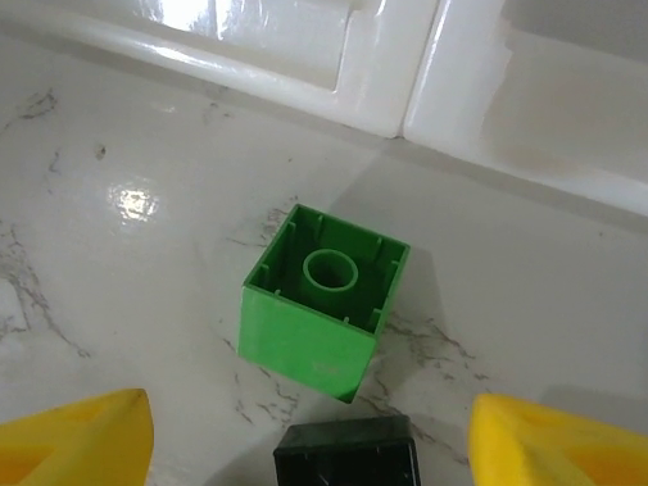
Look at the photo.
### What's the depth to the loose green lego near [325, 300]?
It's roughly 11.4 centimetres from the lens.

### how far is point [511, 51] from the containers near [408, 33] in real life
Around 1.9 centimetres.

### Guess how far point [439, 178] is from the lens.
That's 13.7 centimetres.

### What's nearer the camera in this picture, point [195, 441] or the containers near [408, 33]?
I'd say the containers near [408, 33].

